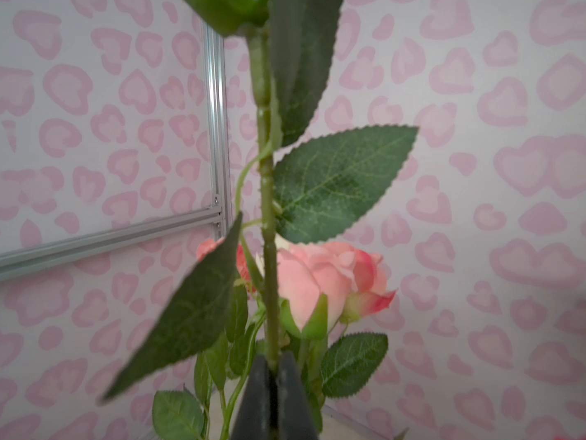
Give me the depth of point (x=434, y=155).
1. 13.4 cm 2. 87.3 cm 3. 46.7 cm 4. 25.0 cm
3
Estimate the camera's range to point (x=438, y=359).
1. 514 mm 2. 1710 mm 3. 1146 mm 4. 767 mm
1
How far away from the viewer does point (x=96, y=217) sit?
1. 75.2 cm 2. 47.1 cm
2
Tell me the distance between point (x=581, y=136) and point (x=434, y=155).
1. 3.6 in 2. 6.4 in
2
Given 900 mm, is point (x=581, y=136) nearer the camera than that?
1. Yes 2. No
1
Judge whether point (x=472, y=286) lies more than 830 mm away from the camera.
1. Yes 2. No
2
